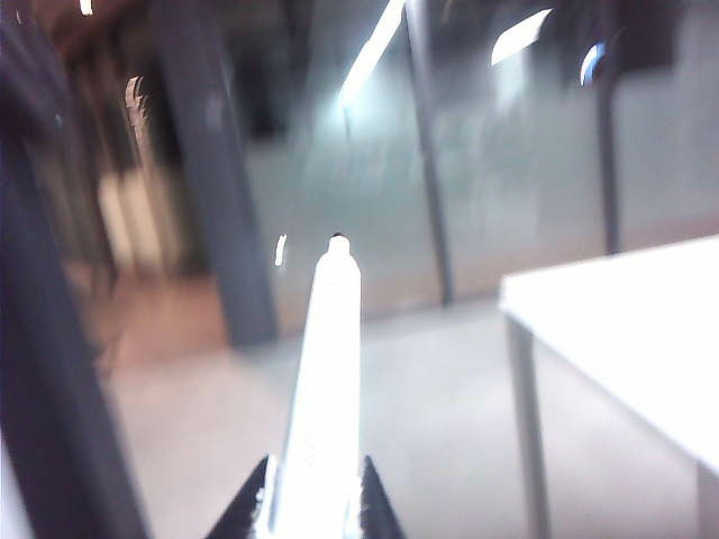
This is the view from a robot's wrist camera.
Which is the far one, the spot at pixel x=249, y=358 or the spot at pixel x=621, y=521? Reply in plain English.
The spot at pixel x=249, y=358 lies farther out.
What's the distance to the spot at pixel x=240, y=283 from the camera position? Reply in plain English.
I'd say 2.77m.
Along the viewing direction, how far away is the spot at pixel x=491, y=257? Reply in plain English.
2.94m.
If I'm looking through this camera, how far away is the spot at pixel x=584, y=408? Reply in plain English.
Its depth is about 1.93m.
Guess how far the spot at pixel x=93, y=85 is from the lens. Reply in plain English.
Close to 2.67m.
